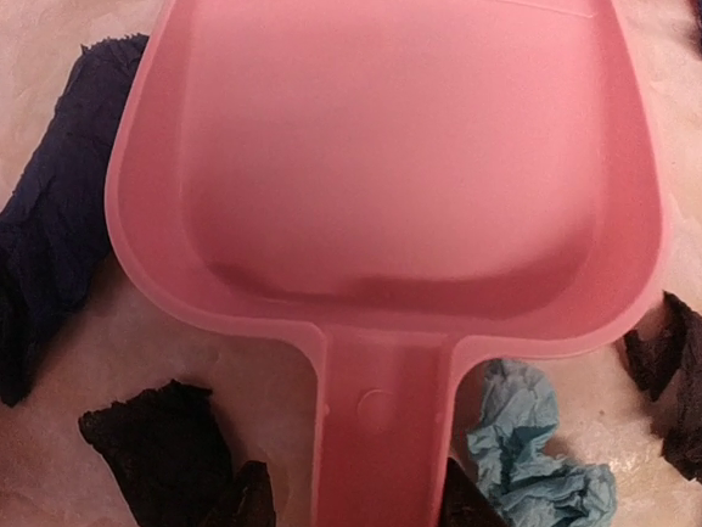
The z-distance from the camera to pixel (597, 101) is 115 millimetres.
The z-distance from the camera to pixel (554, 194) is 113 millimetres.
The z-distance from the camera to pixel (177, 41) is 111 millimetres.
